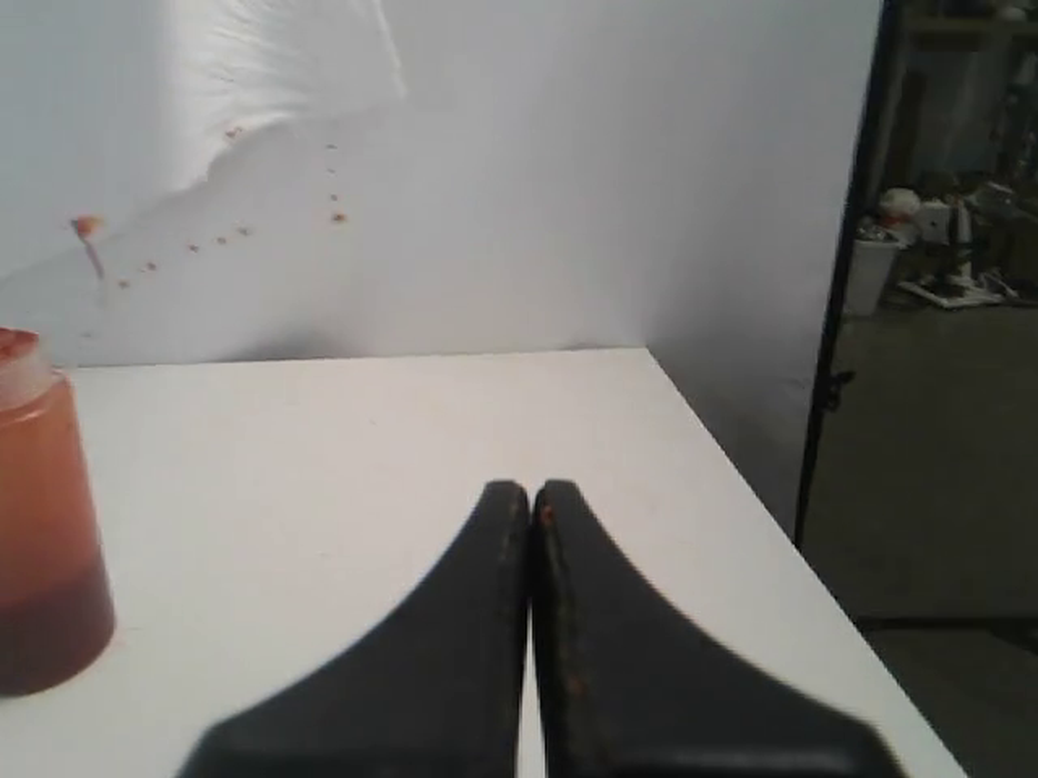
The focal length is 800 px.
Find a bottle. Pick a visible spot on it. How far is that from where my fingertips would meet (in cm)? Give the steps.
Where the fingertips would meet: at (528, 581), depth ≈ 12.0 cm
Bottle: at (42, 553), depth ≈ 36.8 cm
Ahead = object depth - fingertip depth = 36.8 - 12.0 = 24.8 cm
Right of the fingertips ≈ -21.8 cm
Down from the fingertips ≈ 5.6 cm
Distance = √(ahead² + right² + down²) = √(24.8² + (-21.8)² + 5.6²) = 33.5 cm
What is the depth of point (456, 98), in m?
0.68
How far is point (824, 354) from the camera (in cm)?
84.0
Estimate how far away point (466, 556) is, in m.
0.09
